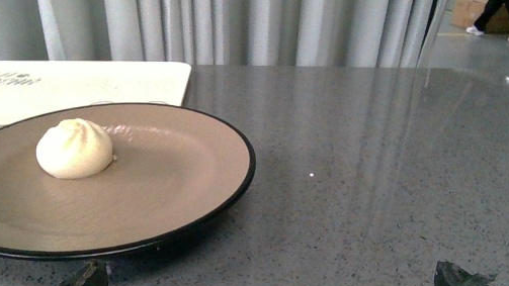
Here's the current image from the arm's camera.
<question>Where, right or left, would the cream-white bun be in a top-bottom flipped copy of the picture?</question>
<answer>Left.</answer>
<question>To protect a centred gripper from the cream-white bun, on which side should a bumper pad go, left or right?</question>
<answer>Left.</answer>
